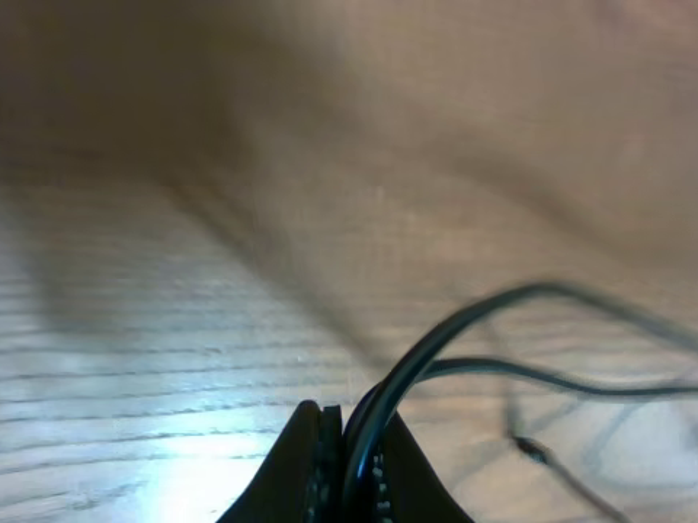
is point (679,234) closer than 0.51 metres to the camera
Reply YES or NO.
YES.

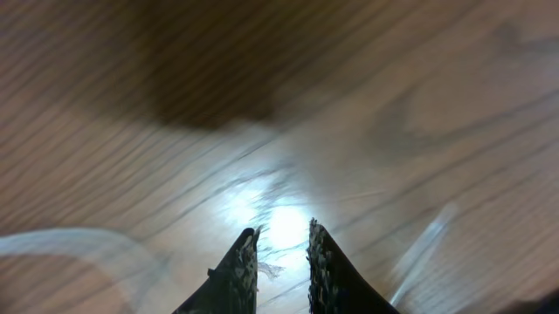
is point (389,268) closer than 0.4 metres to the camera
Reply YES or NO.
YES.

